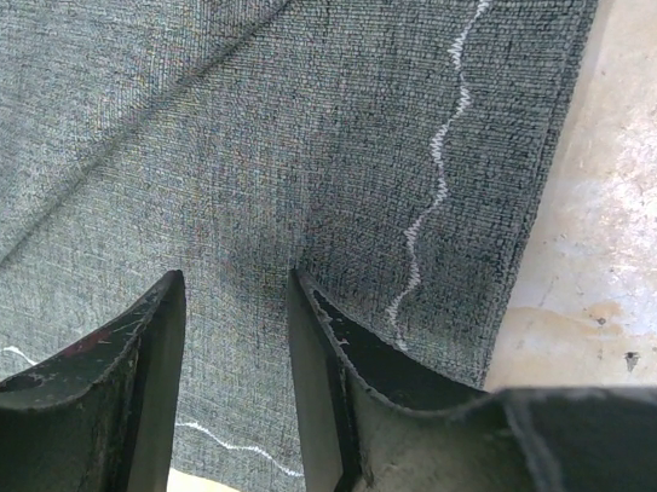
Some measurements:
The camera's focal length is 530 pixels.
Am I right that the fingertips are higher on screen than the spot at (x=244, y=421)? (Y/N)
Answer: Y
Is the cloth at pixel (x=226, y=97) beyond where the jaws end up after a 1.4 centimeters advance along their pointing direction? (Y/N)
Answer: Y
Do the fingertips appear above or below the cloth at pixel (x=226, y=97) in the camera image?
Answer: below
